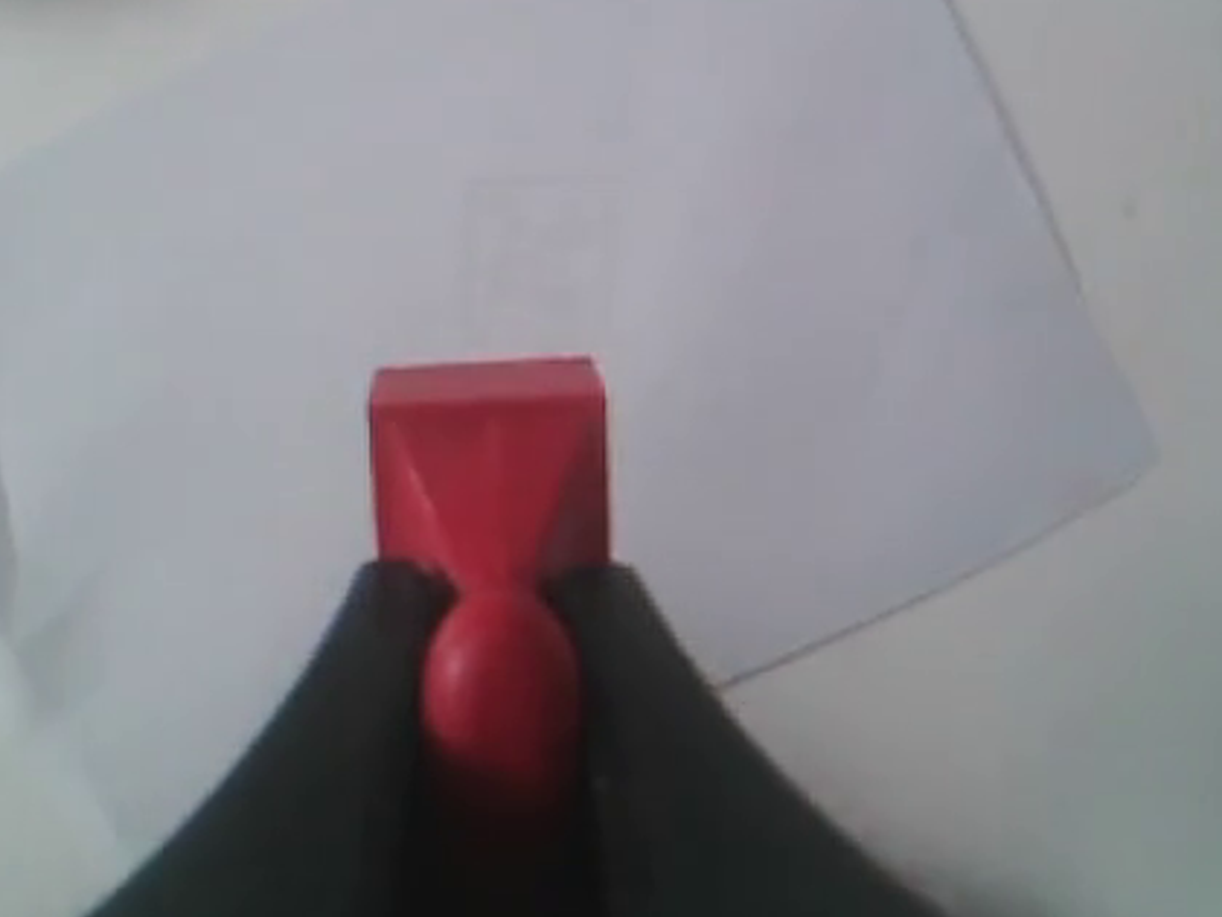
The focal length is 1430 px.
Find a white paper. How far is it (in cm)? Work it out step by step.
Location: (667, 123)
Endpoints: (0, 631), (990, 101)
Size in the image = √((990 − 0)² + (631 − 101)²) = 1123 px
True size ≈ 15.0 cm
Distance = focal length × true size ÷ size in the image = 1430 × 15.0 ÷ 1123 = 19.1 cm
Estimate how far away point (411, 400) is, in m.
0.115
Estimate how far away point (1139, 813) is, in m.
0.194
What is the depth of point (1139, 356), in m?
0.191
